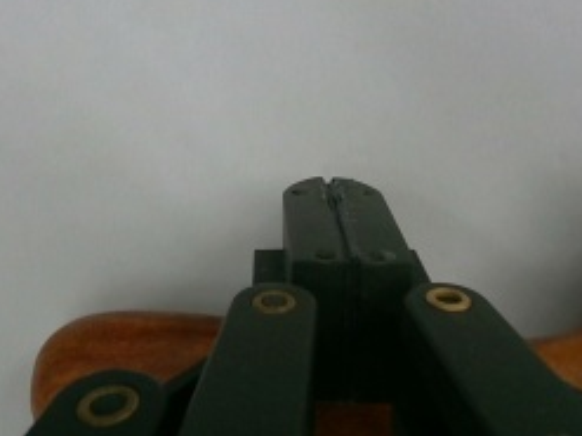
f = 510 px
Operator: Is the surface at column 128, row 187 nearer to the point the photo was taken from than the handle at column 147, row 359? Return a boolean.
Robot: false
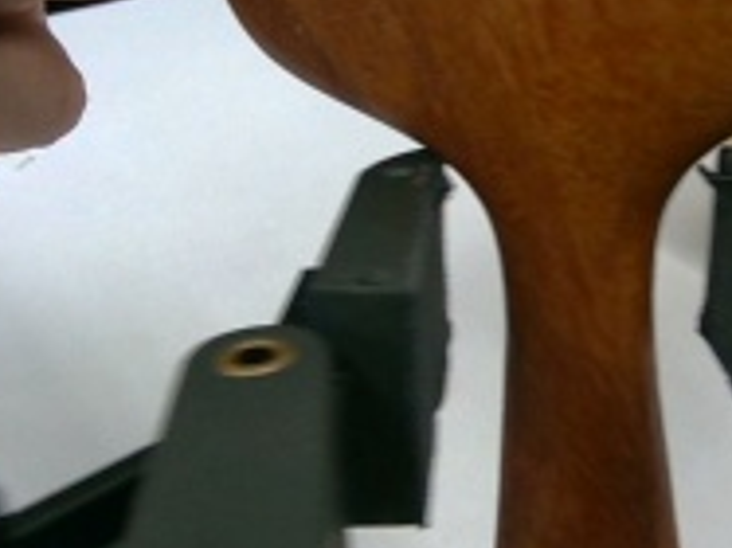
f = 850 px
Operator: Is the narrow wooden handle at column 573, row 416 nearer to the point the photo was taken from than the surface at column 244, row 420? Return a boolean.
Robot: false
